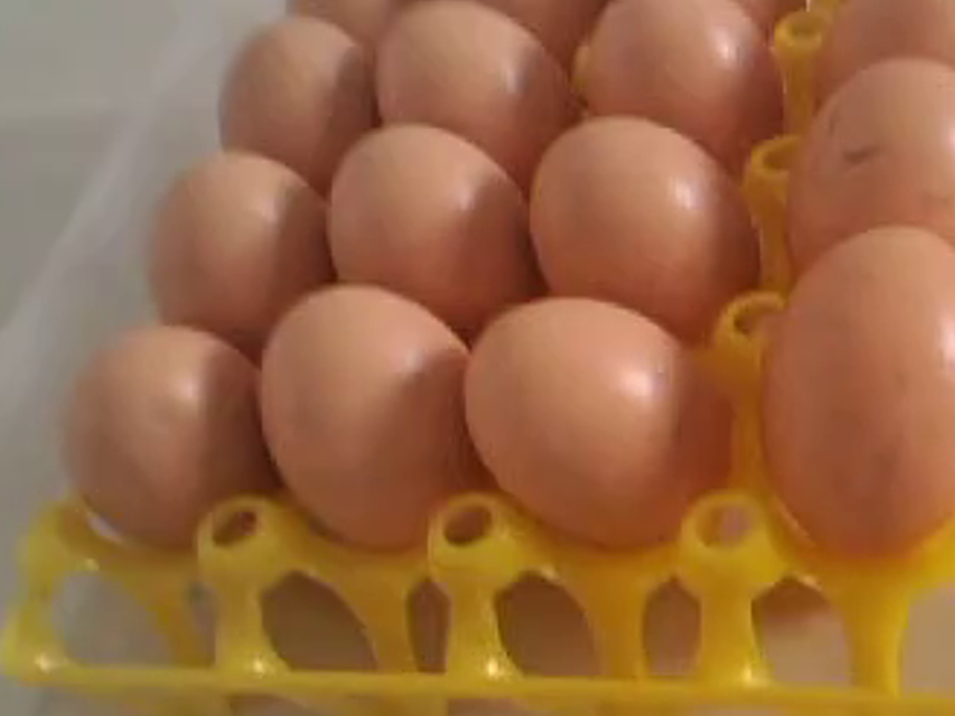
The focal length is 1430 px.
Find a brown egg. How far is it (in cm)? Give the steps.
Pixel: (161, 435)
Endpoints: (109, 344), (214, 501)
Apparent span = sqrt((214 - 109)**2 + (501 - 344)**2) = 189 px
Real span ~ 3.7 cm
Depth = focal length * real span / apparent span = 1430 * 3.7 / 189 = 28.0 cm
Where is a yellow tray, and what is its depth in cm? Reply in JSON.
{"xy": [735, 545], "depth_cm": 24.9}
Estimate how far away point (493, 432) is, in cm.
25.3
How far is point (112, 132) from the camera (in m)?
0.453
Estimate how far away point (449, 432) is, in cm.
26.8
